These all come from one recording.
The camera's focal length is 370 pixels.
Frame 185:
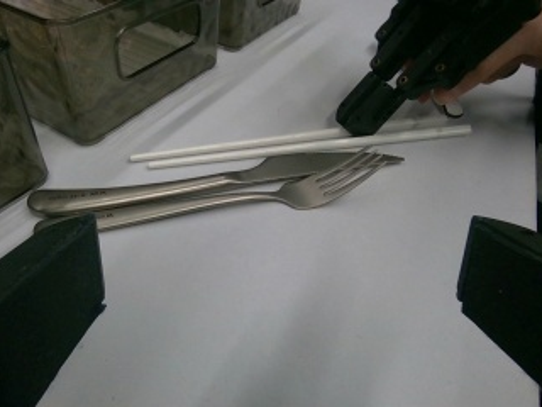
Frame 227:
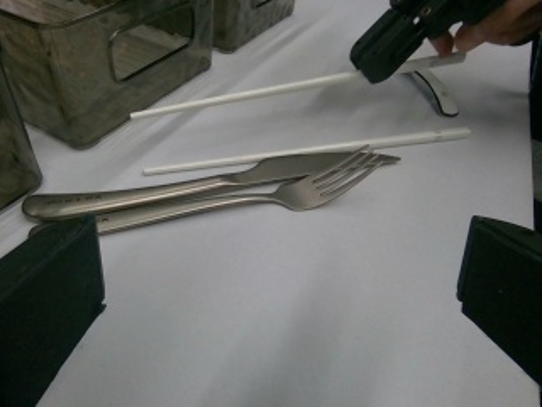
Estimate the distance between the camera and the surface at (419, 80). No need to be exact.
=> 35 cm
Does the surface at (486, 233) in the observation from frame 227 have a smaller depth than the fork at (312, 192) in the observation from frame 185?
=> yes
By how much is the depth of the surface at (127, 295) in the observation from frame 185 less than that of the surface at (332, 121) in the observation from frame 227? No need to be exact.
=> 12 cm
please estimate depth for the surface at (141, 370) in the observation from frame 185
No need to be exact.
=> 14 cm
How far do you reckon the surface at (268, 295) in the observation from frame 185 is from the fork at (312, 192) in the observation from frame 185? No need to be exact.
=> 7 cm
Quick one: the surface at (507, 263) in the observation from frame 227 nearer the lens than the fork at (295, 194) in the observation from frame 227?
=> yes
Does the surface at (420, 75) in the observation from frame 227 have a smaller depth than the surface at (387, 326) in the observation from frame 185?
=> no
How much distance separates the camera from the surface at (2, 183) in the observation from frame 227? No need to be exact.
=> 17 cm
